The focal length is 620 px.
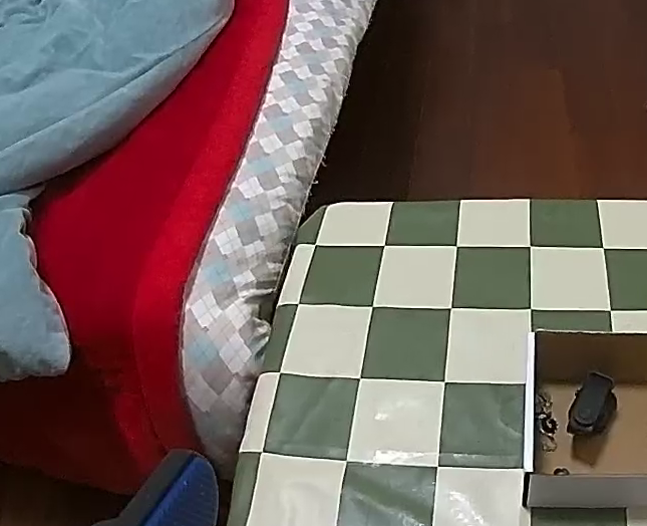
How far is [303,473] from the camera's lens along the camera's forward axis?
0.49 metres

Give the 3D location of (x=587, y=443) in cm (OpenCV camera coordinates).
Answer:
(20.8, 14.7, 44.8)

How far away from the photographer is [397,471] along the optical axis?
0.48m

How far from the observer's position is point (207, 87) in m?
0.85

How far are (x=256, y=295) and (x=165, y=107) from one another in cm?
34.6

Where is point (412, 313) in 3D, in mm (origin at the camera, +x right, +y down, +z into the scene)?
(84, 48, 578)

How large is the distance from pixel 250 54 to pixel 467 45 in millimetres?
1050

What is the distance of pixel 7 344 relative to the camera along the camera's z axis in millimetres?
556

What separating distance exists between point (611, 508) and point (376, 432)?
203mm

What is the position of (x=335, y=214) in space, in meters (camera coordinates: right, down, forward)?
(0.013, -0.054, 0.692)

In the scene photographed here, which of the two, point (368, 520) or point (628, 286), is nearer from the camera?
point (368, 520)

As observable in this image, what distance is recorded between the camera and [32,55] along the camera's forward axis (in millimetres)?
804

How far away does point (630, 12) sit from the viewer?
5.705 ft

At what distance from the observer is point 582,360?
46.4 cm

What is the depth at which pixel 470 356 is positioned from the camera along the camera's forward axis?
20.90 inches

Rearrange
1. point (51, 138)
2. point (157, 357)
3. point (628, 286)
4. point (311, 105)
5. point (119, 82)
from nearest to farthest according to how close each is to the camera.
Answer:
1. point (628, 286)
2. point (157, 357)
3. point (51, 138)
4. point (119, 82)
5. point (311, 105)

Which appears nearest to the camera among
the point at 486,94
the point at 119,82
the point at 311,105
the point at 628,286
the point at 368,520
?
the point at 368,520

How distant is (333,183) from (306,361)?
2.953 ft

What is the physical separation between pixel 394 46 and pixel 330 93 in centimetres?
100.2

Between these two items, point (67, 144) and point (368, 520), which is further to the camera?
point (67, 144)

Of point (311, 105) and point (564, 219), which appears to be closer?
point (564, 219)

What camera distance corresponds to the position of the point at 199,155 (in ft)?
2.45

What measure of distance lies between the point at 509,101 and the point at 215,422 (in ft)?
3.98
